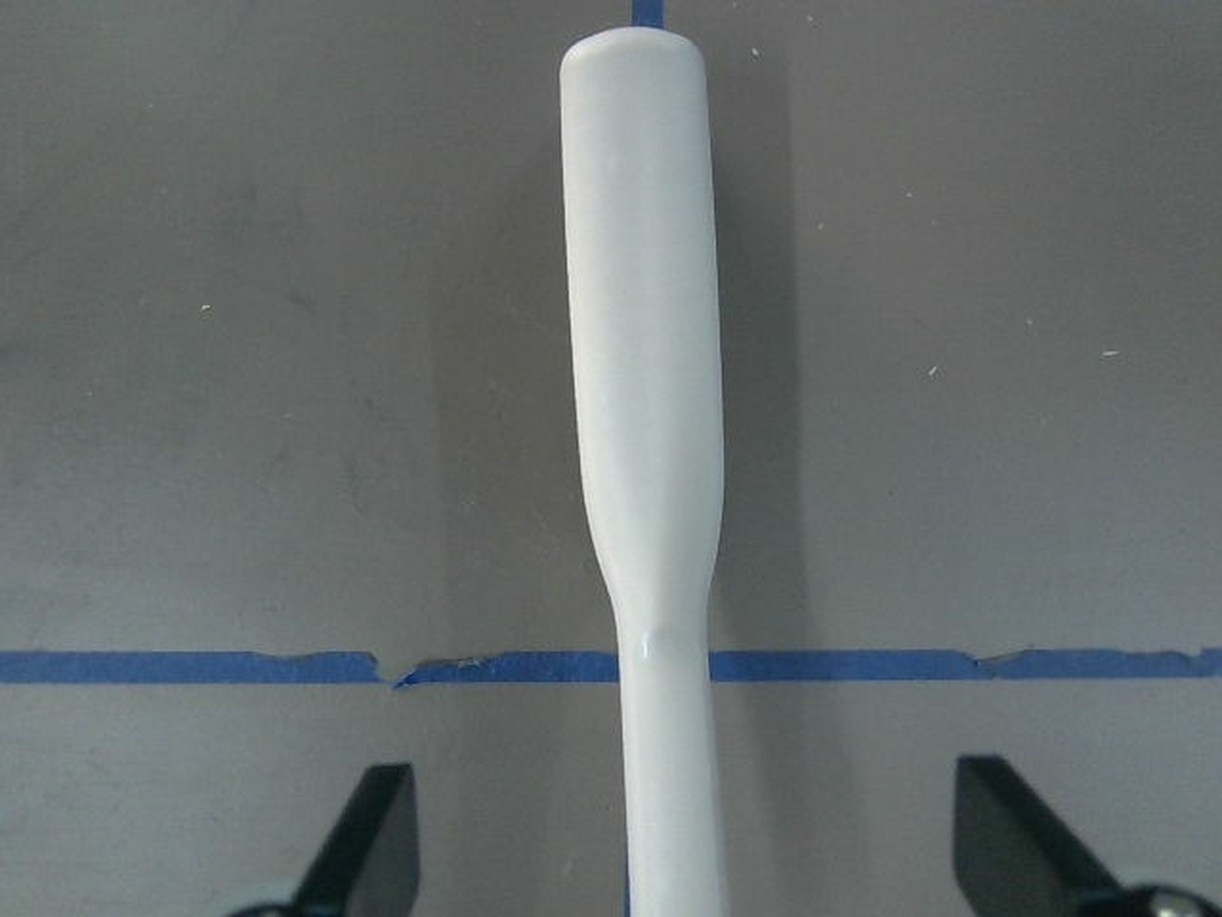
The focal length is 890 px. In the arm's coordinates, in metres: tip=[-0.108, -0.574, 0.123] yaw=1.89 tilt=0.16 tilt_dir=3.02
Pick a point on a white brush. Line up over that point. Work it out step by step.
White brush: at (650, 381)
Going straight down, the gripper lands at: (647, 699)
Offset right in the image ~ 0.002 m
Offset up in the image ~ 0.082 m
Image right, in the arm's axes = (cos(yaw), sin(yaw)) = (cos(1.89), sin(1.89)) = (-0.314, 0.949)
Image up, in the arm's axes = (-sin(yaw), cos(yaw)) = (-0.949, -0.314)
Move = offset right * image right + offset up * image up = 0.002 * (-0.314, 0.949) + 0.082 * (-0.949, -0.314) = (-0.078, -0.024) m
Goal = tip + move = (-0.108, -0.574) + (-0.078, -0.024) = (-0.186, -0.598) m
Length of the move = sqrt((-0.078)**2 + (-0.024)**2) = 0.082 m
Lined up to begin with (within 0.02 m)? 0.082 >= 0.02, so no
